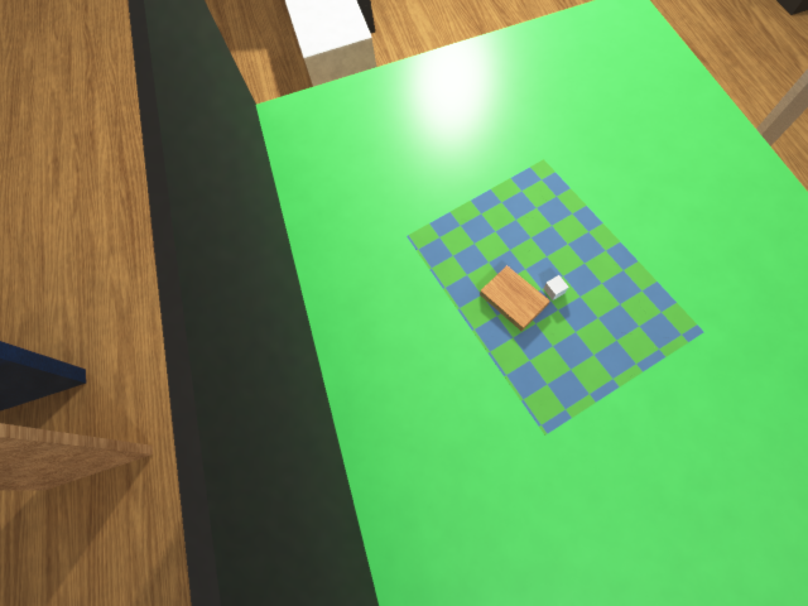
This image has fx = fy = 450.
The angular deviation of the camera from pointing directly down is 23°.
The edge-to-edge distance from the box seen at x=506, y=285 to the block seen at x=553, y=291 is 0.6 inches.
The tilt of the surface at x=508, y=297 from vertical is 90°.
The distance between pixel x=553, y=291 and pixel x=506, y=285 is 3.6 inches.
